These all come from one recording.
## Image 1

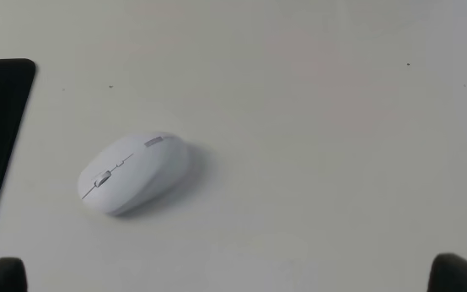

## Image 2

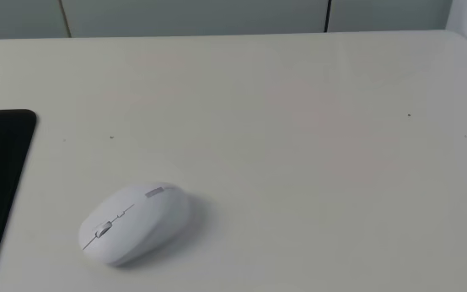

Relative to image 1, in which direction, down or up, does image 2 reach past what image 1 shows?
up

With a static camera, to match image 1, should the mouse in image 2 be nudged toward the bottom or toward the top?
toward the top

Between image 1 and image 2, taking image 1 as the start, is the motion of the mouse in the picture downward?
yes

